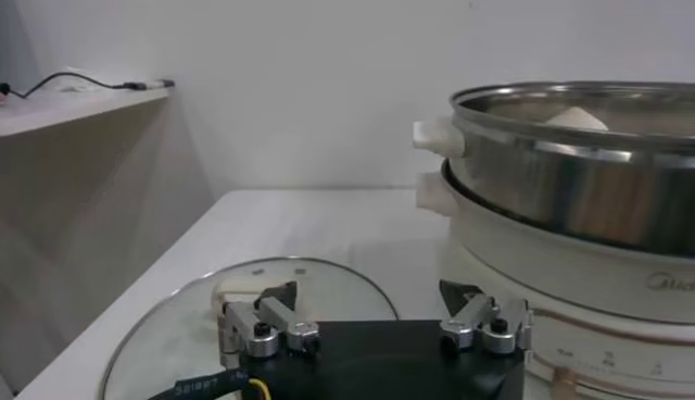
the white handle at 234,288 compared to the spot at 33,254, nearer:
white handle at 234,288
